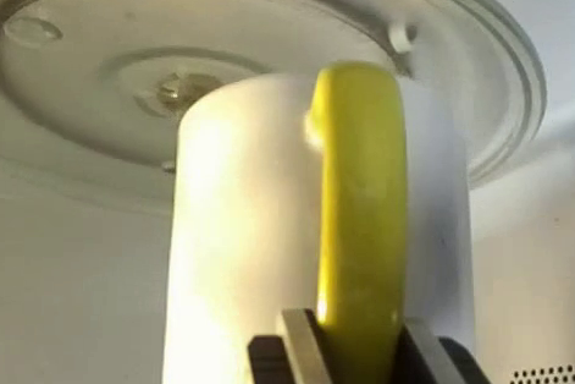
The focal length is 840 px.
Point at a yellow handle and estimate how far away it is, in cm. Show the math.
Position in the image: (354, 111)
Endpoints: (320, 240), (405, 237)
Apparent span = sqrt((405 - 320)^2 + (240 - 237)^2) = 85 px
Physical span ≈ 1.6 cm
Depth = focal length * physical span / apparent span = 840 * 1.6 / 85 = 15.8 cm
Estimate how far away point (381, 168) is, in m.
0.160
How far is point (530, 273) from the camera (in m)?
0.364
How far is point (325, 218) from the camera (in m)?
0.162
